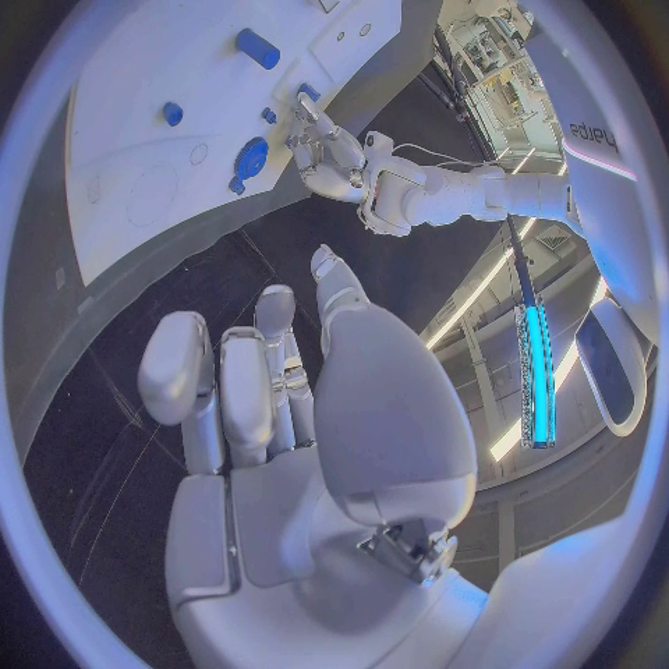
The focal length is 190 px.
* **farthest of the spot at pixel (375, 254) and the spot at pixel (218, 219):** spot at pixel (375, 254)
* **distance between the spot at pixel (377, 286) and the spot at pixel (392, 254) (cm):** 19.1
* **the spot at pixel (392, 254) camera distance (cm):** 109.0
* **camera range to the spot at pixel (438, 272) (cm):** 115.5
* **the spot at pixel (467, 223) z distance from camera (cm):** 101.8
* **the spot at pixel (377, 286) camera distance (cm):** 116.9
